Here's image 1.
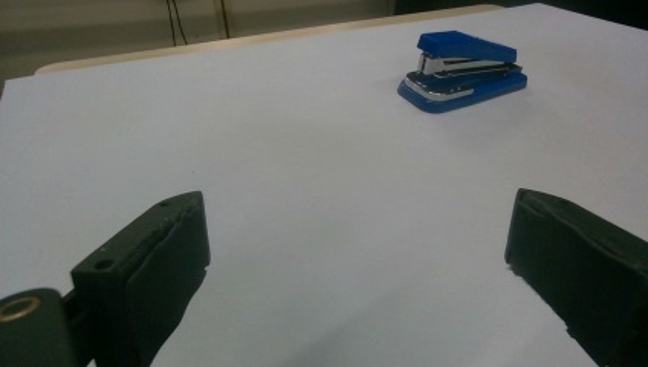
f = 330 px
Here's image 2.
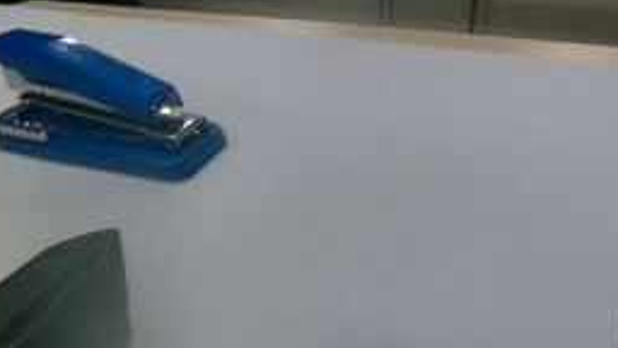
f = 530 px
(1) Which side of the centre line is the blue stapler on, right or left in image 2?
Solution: left
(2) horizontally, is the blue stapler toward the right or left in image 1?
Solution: right
